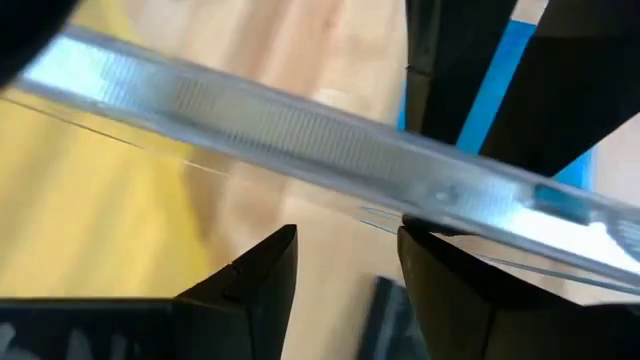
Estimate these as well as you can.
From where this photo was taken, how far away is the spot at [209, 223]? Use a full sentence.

The distance from the camera to the spot at [209, 223] is 24.2 cm.

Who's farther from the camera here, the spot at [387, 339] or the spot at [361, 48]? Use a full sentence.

Between the spot at [387, 339] and the spot at [361, 48], the one lying at greater depth is the spot at [361, 48].

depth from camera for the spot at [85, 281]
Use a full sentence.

As far as I can tell, the spot at [85, 281] is 22.7 cm from the camera.

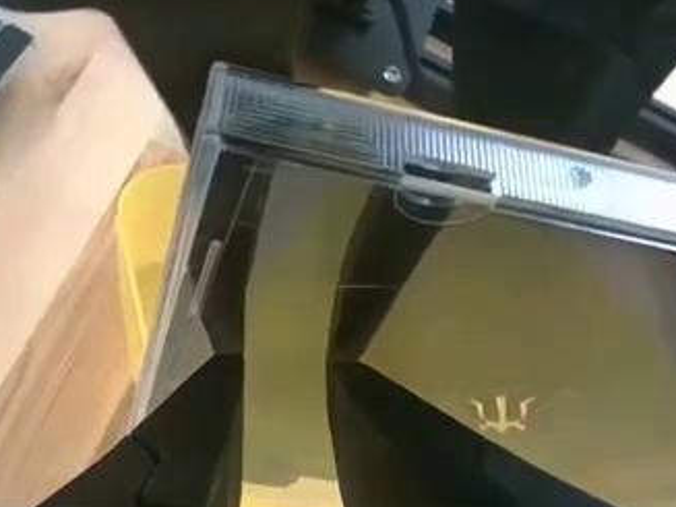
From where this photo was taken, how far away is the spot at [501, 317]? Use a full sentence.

The distance from the camera to the spot at [501, 317] is 10.2 cm.

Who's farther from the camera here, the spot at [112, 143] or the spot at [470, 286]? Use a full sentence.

Between the spot at [112, 143] and the spot at [470, 286], the one lying at greater depth is the spot at [112, 143].

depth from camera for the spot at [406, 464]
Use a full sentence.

As far as I can tell, the spot at [406, 464] is 7.5 cm from the camera.

